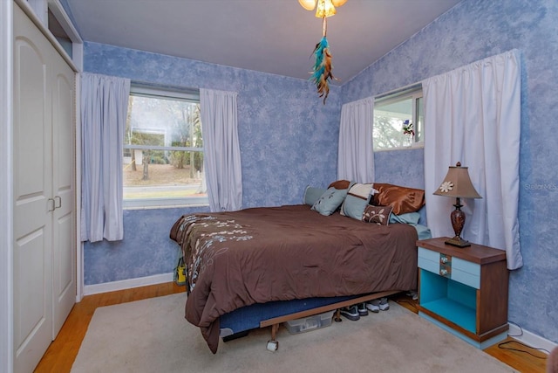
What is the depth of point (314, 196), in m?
3.65
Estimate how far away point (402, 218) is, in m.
2.69
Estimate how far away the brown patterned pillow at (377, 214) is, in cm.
265.8
